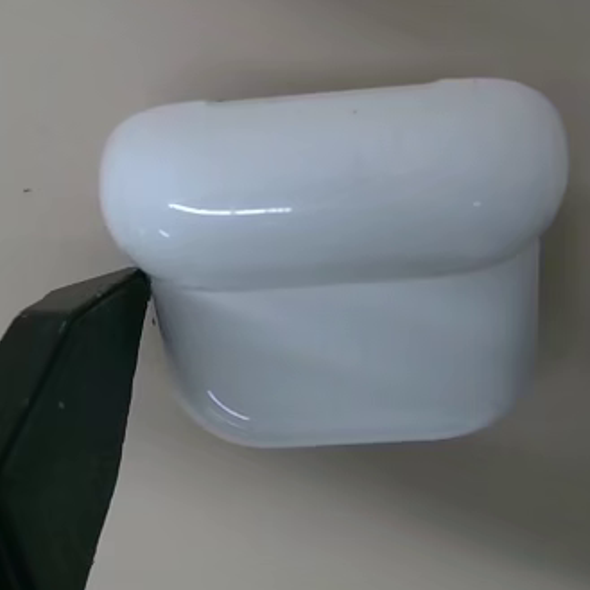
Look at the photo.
Width-wise, the white case at (x=334, y=282) comes in at 4.7 centimeters.
Along the camera's viewing axis, the white case at (x=334, y=282) is 8.3 centimeters out.
